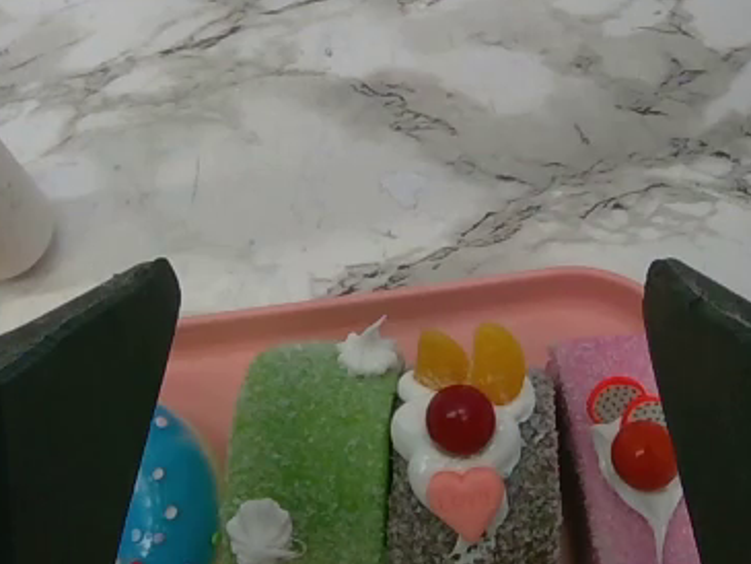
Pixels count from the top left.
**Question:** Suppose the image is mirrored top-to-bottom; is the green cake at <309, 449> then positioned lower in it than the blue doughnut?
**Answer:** yes

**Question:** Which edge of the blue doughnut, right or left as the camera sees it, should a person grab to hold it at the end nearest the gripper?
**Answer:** right

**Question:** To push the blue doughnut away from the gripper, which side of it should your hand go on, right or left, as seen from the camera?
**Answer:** right

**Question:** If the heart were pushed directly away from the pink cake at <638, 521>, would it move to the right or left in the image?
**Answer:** left

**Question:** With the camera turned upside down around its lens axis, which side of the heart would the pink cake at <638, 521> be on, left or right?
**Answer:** left

